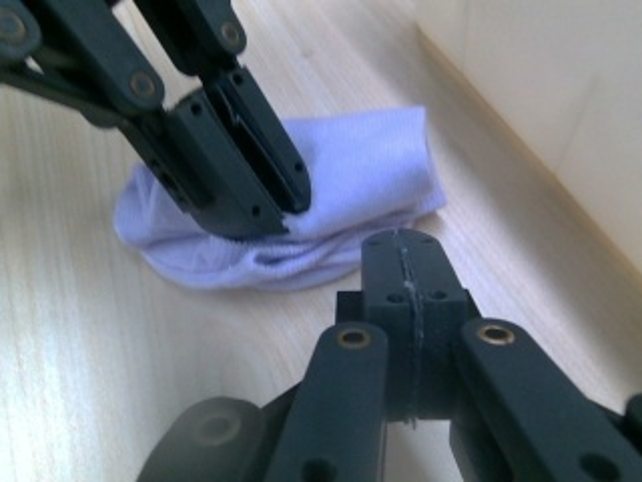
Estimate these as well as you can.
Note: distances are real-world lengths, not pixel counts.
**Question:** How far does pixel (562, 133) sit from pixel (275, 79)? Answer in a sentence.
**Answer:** I get 0.119 m.

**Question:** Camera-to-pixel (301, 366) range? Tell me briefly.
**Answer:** About 0.128 m.

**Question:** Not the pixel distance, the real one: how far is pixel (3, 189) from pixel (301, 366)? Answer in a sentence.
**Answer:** I'd say 0.141 m.

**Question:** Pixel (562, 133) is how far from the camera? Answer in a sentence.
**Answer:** The depth is 0.126 m.

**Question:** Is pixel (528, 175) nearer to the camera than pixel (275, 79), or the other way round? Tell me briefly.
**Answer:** Pixel (528, 175), I think.

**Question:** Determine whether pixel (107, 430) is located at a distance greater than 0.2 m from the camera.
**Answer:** Nope.

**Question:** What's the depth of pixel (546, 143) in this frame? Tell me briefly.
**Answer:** Approximately 0.136 m.

